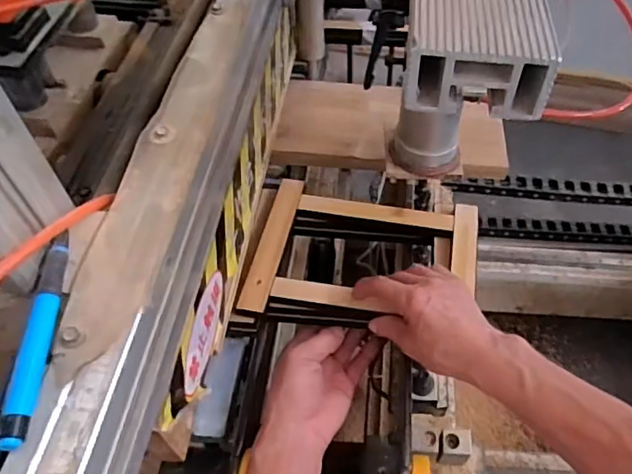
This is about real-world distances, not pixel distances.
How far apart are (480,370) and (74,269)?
0.309 m

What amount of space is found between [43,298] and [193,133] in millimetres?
148

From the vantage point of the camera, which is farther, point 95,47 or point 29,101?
point 95,47

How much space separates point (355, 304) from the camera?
1.734 feet

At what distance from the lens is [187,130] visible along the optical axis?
1.281 feet

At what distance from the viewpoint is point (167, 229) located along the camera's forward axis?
0.344 metres

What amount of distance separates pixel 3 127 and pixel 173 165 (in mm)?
105

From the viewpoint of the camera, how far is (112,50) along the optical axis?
81.5 centimetres

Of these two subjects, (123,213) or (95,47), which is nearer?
(123,213)

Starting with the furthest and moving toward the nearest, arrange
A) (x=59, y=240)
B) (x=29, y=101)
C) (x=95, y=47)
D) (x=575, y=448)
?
1. (x=95, y=47)
2. (x=29, y=101)
3. (x=575, y=448)
4. (x=59, y=240)

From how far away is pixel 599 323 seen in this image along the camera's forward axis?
1594 mm

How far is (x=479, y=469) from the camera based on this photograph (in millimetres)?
544

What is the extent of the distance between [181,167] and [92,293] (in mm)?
103

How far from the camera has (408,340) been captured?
48.1 cm

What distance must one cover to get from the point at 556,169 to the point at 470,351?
1.978 meters

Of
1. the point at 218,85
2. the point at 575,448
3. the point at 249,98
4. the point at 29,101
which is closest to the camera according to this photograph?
the point at 575,448

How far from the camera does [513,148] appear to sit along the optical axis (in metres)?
2.087

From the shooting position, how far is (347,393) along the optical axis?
523 mm

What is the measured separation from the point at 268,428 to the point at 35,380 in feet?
0.749

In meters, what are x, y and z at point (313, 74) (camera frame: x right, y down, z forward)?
(-0.002, -0.239, 0.786)

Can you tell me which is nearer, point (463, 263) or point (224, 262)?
point (224, 262)

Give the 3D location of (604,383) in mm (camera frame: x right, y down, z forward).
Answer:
(922, 471, 1608)

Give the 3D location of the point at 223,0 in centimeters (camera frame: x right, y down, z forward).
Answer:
(-8.2, -21.6, 49.7)
